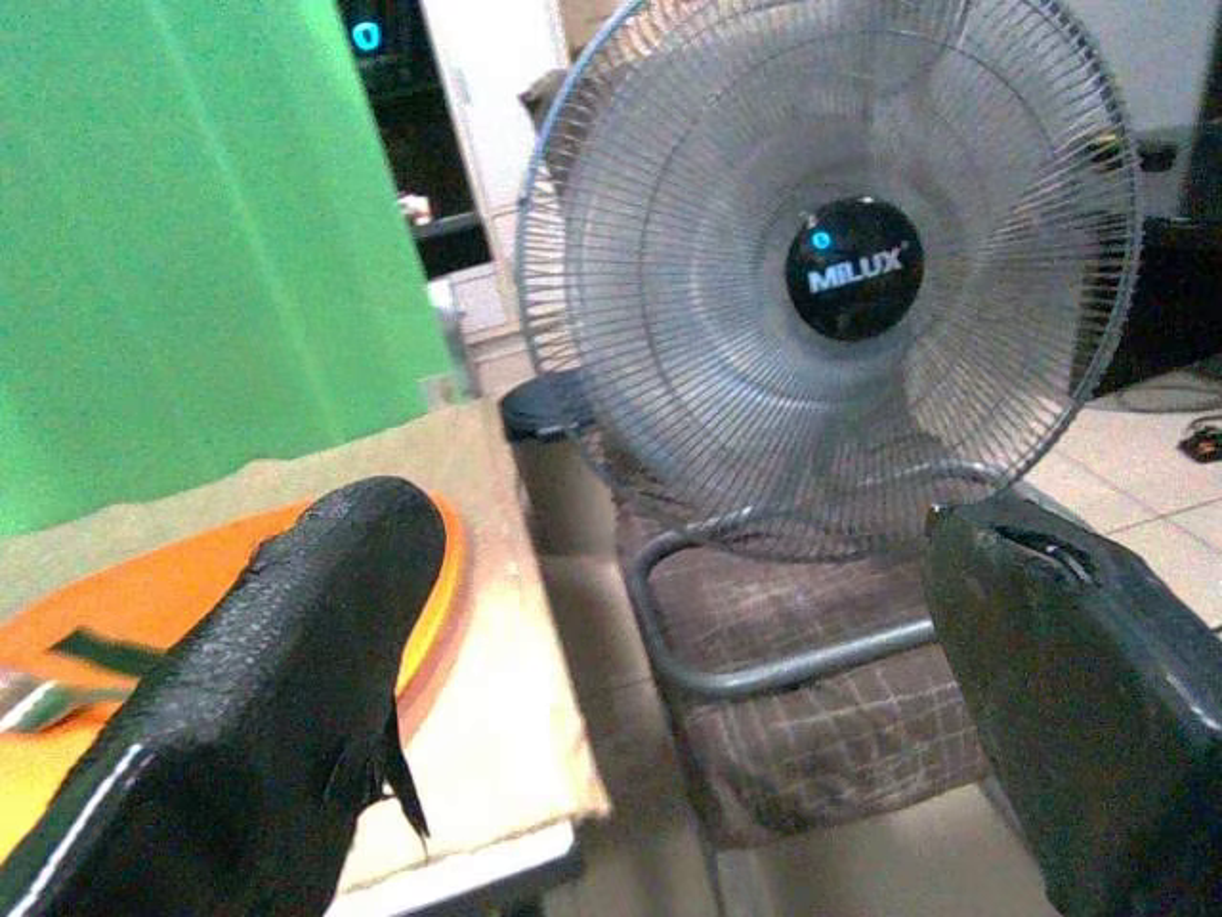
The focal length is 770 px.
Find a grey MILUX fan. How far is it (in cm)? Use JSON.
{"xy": [829, 230], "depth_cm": 48.4}
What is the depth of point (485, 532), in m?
0.361
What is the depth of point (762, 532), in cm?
62.0
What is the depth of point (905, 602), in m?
0.591
